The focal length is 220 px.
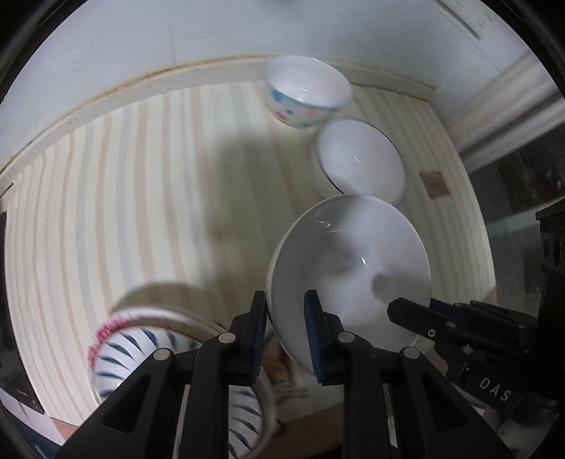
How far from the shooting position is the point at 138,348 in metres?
0.160

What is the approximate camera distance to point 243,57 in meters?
0.229

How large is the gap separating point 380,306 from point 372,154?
0.599 feet

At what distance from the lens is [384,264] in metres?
0.143

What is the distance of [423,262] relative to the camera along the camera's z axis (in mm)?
123

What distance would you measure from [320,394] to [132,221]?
12.00 inches

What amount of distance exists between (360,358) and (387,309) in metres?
0.092

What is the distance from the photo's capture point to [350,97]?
0.229 m

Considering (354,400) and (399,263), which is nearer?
(354,400)

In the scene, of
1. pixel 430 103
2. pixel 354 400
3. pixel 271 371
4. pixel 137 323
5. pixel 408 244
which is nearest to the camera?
pixel 354 400

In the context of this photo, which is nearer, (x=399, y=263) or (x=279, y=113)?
(x=399, y=263)

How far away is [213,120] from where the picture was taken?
0.249 m

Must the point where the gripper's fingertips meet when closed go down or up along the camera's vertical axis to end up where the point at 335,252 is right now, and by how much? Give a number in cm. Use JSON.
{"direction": "up", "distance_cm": 2.6}

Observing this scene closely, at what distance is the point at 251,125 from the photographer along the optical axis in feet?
0.843

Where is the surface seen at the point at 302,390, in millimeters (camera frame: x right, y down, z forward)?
(22, 176, 208)

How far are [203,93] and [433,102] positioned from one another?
0.531 meters

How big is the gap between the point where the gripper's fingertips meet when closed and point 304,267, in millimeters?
26

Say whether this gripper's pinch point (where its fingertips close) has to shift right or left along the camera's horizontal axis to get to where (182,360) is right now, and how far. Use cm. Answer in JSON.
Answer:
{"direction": "left", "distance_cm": 3.6}

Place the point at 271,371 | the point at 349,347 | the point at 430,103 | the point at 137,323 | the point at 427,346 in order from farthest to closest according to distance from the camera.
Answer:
the point at 430,103 → the point at 427,346 → the point at 271,371 → the point at 137,323 → the point at 349,347

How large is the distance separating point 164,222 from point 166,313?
0.103 meters

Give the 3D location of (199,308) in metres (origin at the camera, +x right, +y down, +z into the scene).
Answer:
(-0.088, 0.071, 0.207)

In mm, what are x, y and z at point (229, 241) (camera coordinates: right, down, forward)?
(-58, 1, 226)

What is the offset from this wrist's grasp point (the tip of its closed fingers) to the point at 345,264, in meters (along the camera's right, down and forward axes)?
(0.044, -0.017, 0.017)

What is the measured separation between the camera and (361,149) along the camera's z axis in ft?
0.767

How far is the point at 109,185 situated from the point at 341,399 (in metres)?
0.408

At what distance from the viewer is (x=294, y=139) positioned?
26.4 cm

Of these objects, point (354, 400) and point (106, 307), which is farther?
point (106, 307)
